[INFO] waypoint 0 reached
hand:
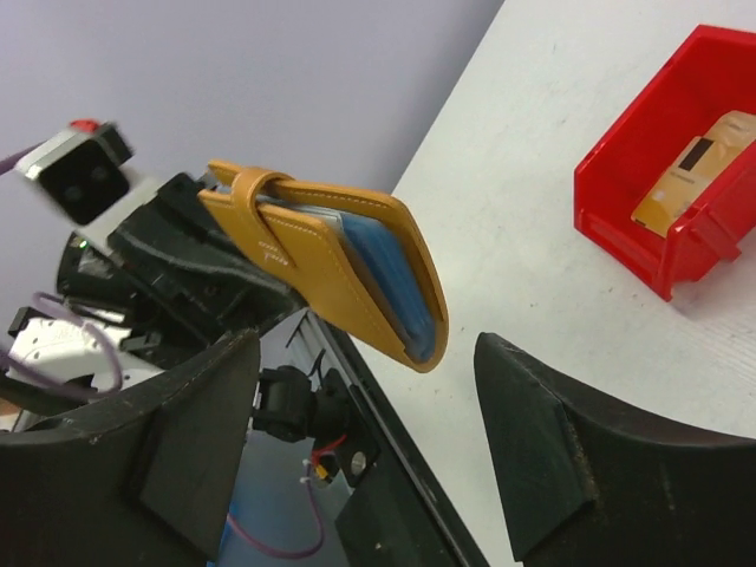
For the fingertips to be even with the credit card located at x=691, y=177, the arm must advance 9 inches.
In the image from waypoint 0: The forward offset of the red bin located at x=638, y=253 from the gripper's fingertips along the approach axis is 7 inches.
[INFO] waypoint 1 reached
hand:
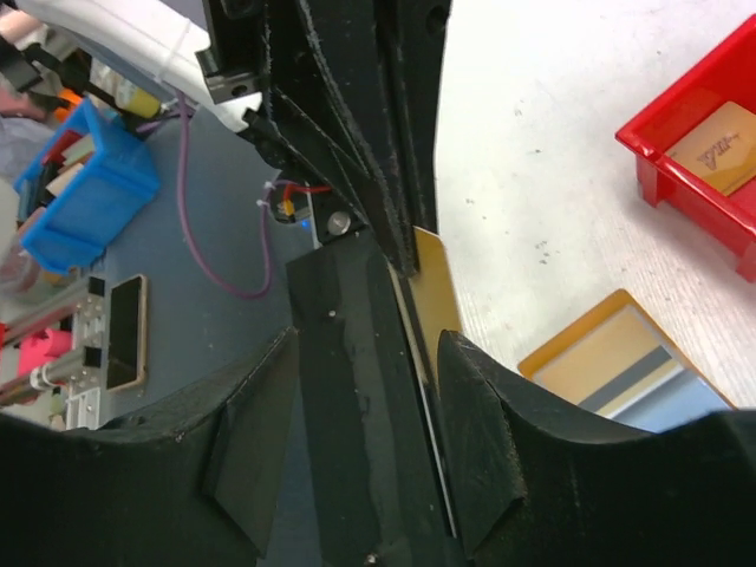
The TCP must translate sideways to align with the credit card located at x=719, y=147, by 11 inches right.
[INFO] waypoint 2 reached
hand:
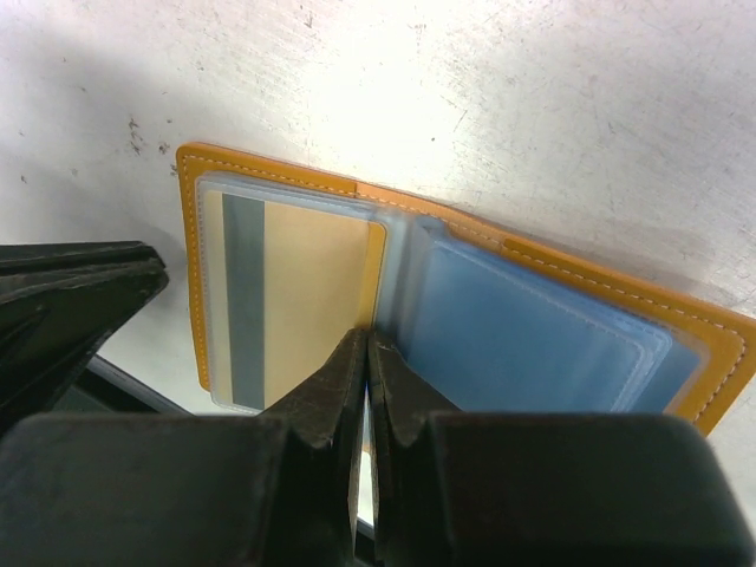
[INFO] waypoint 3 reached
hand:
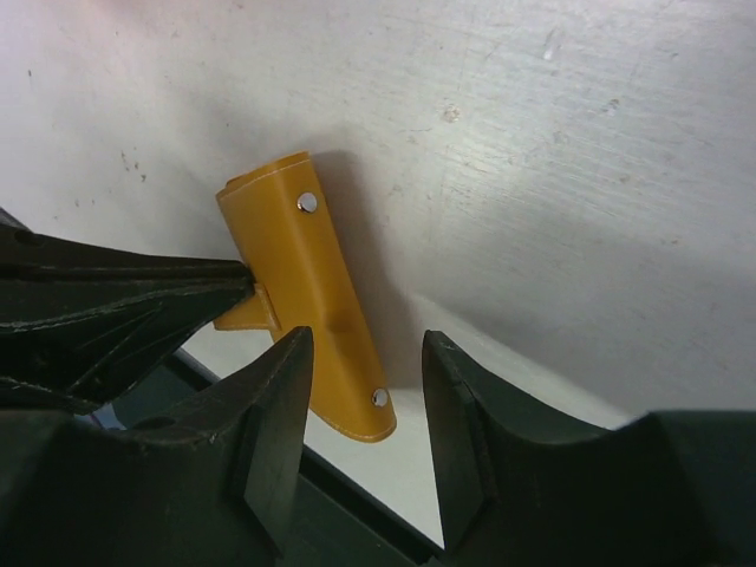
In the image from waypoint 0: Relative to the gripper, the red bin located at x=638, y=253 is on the right.
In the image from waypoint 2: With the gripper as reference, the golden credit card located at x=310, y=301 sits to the left.
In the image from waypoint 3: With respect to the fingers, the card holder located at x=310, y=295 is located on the left.
